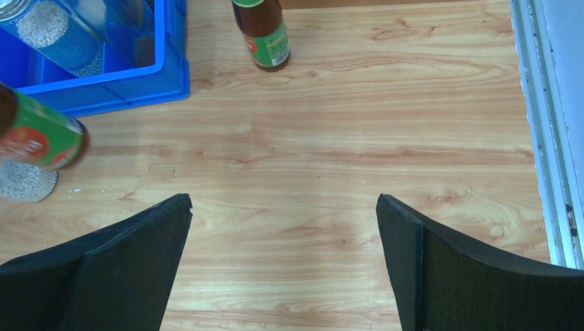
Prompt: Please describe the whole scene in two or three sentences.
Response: A wood-grain surface is viewed from above, with two dark gripper fingers reaching in from the lower corners. A brown bottle with a green label stands near the top, and a similar, blurred bottle appears at the left edge. A blue bin with clear containers of pale granules occupies the upper left, and a pale, frame-like structure runs along the right side.

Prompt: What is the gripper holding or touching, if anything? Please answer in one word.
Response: Nothing

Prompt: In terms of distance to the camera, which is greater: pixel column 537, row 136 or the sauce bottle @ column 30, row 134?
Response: pixel column 537, row 136

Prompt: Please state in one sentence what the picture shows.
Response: The picture shows an open gripper above a wood-grain surface, with brown bottles bearing green labels and a blue bin nearby.

